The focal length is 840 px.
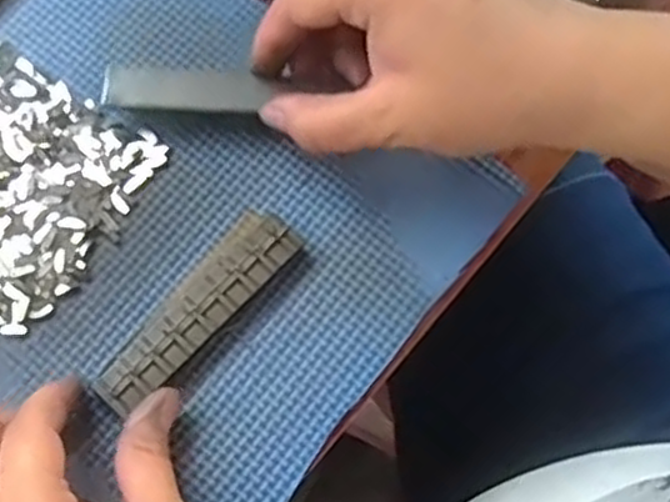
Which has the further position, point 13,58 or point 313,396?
point 13,58

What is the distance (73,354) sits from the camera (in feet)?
1.04

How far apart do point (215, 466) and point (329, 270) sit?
0.09m

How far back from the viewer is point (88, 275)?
330mm

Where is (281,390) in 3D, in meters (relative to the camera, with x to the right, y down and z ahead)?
(-0.021, 0.054, 0.322)

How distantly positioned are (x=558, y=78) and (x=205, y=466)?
18.1 centimetres

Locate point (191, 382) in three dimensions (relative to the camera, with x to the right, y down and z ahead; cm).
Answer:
(-5.6, 5.1, 31.7)

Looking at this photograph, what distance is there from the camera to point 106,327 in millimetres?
324

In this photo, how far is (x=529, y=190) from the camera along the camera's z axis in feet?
1.20

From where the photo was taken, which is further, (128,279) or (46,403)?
(128,279)

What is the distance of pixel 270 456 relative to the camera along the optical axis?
311 mm

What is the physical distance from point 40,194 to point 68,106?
0.143 ft

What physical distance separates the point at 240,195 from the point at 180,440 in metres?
0.10

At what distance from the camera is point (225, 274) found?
325 millimetres

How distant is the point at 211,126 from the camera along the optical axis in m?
0.36

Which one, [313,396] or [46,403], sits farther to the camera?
[313,396]

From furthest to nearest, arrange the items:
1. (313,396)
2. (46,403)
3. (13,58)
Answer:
(13,58) > (313,396) > (46,403)

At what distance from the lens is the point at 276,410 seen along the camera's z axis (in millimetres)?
319

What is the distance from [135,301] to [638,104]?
193mm

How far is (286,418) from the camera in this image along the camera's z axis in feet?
1.04

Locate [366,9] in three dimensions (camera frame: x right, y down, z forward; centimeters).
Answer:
(0.9, -8.1, 30.2)

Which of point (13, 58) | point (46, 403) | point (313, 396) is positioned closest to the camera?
point (46, 403)

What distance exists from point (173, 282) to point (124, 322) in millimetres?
26
